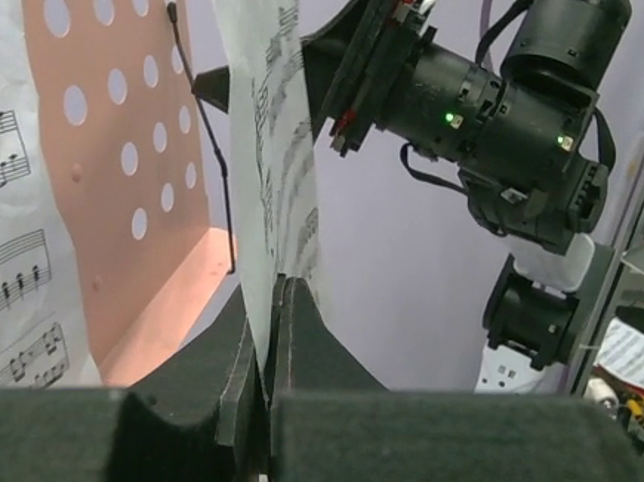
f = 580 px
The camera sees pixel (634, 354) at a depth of 45.4 inches.
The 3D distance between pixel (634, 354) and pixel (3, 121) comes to 47.9 inches.
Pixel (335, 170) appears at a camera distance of 30.5 inches.
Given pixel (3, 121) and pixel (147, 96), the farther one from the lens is pixel (147, 96).
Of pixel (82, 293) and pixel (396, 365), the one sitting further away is pixel (396, 365).
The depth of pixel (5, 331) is 9.4 inches.
